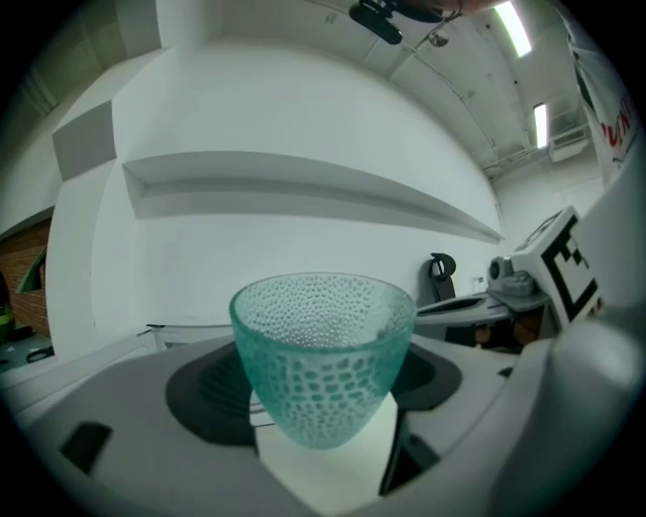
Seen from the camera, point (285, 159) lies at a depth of 437 millimeters.
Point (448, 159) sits 1018 millimeters from the camera.
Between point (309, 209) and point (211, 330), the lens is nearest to point (211, 330).
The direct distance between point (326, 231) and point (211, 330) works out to 504 millimeters.
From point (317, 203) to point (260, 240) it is 274 millimeters.
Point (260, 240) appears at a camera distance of 510 millimeters.
